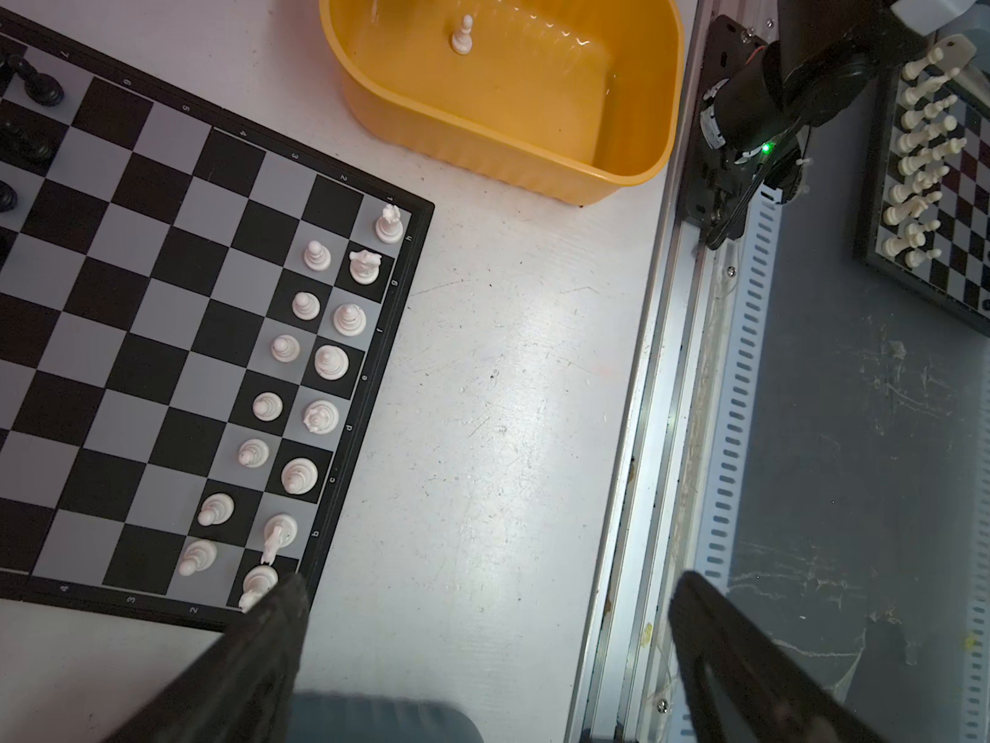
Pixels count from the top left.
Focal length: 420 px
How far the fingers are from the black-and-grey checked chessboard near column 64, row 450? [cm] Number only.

26.4

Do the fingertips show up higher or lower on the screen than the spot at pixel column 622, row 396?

lower

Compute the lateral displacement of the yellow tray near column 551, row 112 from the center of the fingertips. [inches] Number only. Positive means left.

-2.4

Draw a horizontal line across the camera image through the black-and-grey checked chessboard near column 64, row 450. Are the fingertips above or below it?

below

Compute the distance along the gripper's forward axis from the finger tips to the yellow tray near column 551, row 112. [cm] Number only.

33.1

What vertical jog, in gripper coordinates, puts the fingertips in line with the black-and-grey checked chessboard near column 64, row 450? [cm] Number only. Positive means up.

-5.3

